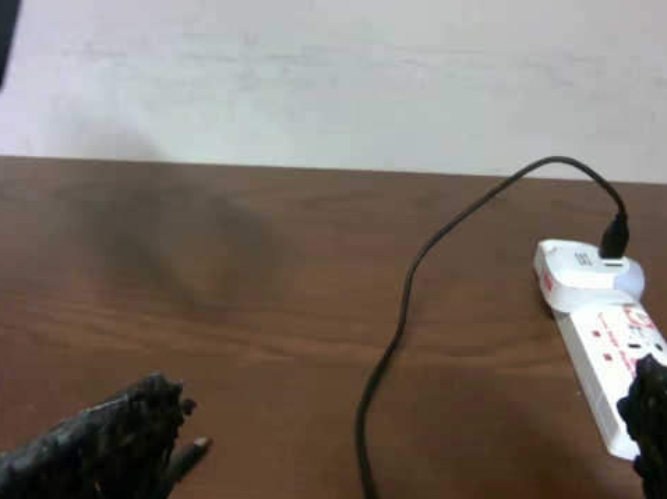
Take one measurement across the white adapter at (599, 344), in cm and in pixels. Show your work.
True size ~ 6.6 cm
Endpoints: (570, 357), (652, 323)
Size in the image = sqrt((652 - 570)**2 + (357 - 323)**2) = 89 px
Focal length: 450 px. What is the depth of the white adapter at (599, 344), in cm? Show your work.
Depth = focal length * true size / size in the image = 450 * 6.6 / 89 = 33.4 cm
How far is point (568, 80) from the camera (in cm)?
54.2
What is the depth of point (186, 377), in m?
0.310
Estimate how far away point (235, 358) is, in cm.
32.5
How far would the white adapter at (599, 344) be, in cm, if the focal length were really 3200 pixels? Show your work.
Depth = focal length * true size / size in the image = 3200 * 6.6 / 89 = 237.3 cm
